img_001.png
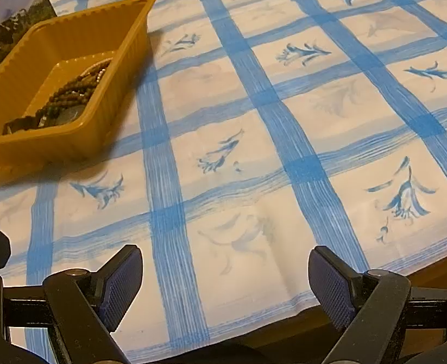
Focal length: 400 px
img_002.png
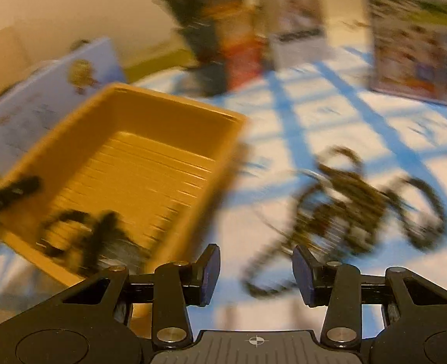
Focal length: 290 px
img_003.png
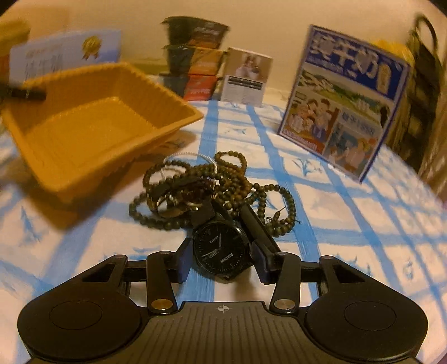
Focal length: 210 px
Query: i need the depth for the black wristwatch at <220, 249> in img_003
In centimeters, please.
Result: 13.3 cm
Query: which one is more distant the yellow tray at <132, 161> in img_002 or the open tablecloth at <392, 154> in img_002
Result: The yellow tray
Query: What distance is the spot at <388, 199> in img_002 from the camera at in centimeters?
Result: 23.9 cm
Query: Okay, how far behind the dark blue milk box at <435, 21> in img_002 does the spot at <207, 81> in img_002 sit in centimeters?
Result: 31.3 cm
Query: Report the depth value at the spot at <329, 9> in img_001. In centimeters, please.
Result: 48.5 cm
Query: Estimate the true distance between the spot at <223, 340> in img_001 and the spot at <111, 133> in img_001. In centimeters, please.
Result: 25.9 cm
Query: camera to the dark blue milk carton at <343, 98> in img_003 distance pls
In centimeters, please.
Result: 33.7 cm
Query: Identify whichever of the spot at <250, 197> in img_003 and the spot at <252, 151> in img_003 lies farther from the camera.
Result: The spot at <252, 151> in img_003
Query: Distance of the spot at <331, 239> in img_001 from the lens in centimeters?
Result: 27.4 cm
